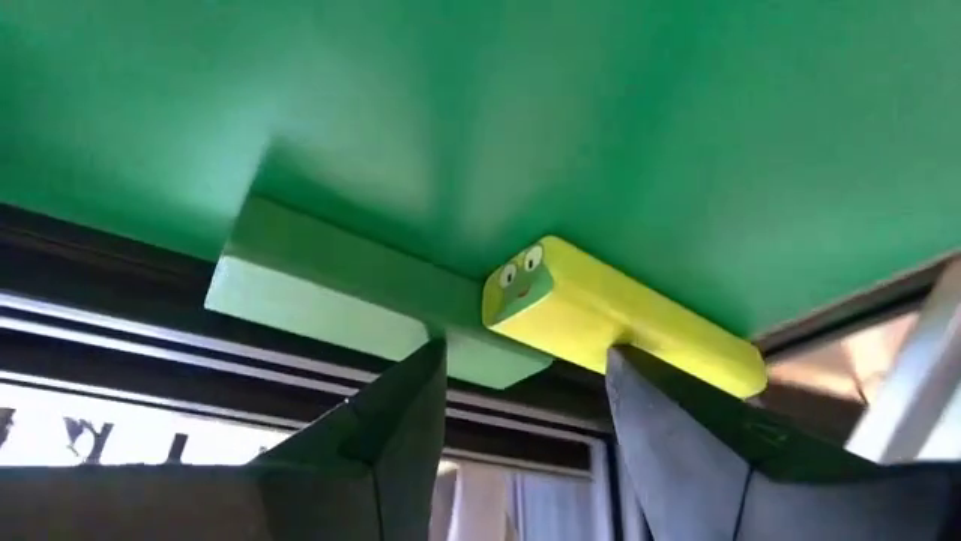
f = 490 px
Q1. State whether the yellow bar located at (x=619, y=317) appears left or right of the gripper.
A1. right

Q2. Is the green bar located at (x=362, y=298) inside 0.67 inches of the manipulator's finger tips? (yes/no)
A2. No

